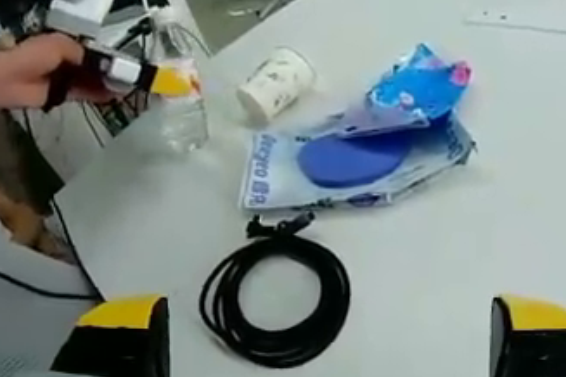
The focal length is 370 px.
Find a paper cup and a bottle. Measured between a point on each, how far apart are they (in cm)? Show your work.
Paper cup: at (281, 80), depth: about 41.4 cm
Bottle: at (182, 113), depth: about 39.8 cm
Difference across the image: about 11.9 cm
Depth difference = 41.4 - 39.8 = 1.6 cm
Distance = sqrt(difference across the image^2 + depth difference^2) = sqrt(11.9^2 + 1.6^2) = 12.0 cm
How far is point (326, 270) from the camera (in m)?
0.25
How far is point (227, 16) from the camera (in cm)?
365.1
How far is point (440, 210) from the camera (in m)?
0.27
